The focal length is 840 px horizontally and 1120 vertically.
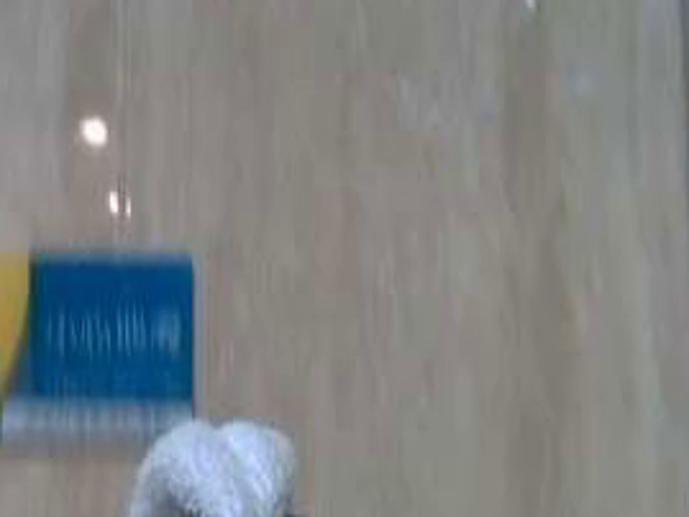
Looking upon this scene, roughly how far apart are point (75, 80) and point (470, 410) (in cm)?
19.7

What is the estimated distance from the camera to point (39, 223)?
0.334m

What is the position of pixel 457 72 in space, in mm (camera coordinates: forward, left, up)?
(378, -47, 61)

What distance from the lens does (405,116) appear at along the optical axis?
1.216 ft

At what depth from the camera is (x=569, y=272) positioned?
1.254 feet

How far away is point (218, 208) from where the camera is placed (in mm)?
347

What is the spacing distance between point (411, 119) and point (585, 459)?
13.0cm

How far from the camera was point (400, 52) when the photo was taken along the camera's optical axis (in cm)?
37.4

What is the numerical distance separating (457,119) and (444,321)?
0.067 metres

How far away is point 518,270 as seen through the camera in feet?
1.233

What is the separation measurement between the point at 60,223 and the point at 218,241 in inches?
2.64

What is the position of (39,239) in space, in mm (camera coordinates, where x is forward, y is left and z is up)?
(333, 128, 6)

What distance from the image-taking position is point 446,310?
1.195ft

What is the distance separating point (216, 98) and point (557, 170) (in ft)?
0.495

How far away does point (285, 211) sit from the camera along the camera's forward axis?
353 millimetres

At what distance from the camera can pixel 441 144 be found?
0.373 m

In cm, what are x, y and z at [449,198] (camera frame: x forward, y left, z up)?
(37.1, -4.3, 1.9)
